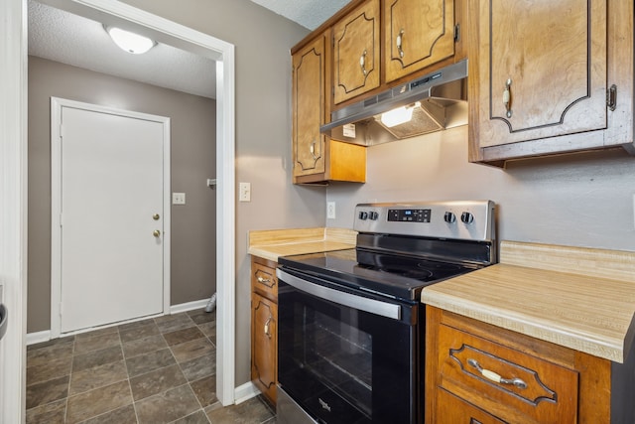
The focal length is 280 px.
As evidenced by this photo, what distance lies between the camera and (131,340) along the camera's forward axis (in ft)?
7.91

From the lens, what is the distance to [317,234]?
2090mm

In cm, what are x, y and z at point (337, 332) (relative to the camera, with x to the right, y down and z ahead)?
(8, 45, 107)

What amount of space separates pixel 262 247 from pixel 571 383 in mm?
1407

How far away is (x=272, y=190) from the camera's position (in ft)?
6.08

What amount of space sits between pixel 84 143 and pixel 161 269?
1352 millimetres

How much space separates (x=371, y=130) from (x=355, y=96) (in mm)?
283

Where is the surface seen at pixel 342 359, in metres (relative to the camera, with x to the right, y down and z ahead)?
(0.09, 0.55, 1.06)

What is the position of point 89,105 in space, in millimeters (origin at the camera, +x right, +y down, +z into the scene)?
(-2043, -952, 2553)

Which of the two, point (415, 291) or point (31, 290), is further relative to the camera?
point (31, 290)

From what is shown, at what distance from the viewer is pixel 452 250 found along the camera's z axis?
126cm

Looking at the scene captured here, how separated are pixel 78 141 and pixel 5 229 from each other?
181cm

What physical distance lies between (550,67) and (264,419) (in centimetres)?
195

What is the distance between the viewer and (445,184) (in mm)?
1440

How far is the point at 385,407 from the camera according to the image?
0.88 metres

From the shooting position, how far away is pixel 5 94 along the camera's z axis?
1.09 m

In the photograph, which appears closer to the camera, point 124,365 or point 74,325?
point 124,365

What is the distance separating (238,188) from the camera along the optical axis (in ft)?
5.55

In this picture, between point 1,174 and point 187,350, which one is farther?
point 187,350

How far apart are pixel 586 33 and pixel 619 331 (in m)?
0.78

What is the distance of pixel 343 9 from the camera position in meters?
1.51

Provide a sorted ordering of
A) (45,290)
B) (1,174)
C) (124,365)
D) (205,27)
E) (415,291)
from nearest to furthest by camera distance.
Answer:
1. (415,291)
2. (1,174)
3. (205,27)
4. (124,365)
5. (45,290)

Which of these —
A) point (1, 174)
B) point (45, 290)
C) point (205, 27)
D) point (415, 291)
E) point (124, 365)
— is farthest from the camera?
point (45, 290)
